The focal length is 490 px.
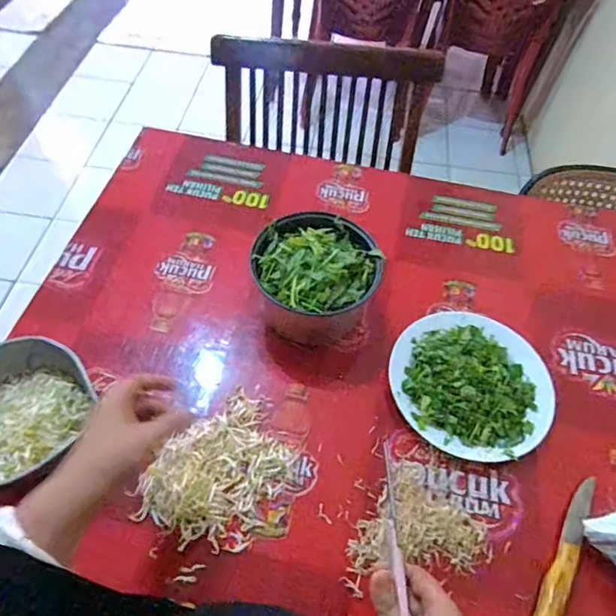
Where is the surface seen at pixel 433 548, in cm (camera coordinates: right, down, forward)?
(14.4, 27.8, 56.5)

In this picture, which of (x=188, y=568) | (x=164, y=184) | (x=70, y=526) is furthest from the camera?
(x=164, y=184)

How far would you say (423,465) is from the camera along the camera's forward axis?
622 millimetres

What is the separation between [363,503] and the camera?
23.34 inches

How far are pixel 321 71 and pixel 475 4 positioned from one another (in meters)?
1.21

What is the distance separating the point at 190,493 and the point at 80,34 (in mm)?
2356

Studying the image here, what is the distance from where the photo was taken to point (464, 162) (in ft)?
6.82

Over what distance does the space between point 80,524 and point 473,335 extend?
1.789 ft

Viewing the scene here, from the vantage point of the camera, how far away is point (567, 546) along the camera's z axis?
56.5 centimetres

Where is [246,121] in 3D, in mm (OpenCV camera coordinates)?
(-127, -389, 1019)

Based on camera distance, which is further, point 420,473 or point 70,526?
point 420,473

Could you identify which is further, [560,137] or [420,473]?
[560,137]

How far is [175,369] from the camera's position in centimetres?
66.8

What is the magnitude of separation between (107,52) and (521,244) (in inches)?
80.82

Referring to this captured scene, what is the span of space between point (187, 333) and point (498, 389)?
436mm

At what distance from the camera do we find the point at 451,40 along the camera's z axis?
1.93 metres

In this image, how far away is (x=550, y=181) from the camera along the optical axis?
92.8 centimetres

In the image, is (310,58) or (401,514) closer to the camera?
(401,514)

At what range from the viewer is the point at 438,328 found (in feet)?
2.36

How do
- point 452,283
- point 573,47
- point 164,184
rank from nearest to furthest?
point 452,283 → point 164,184 → point 573,47

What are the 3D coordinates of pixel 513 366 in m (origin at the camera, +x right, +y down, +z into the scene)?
(0.289, 0.083, 0.689)

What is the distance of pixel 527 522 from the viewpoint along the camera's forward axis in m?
0.59

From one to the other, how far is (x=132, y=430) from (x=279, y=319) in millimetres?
326
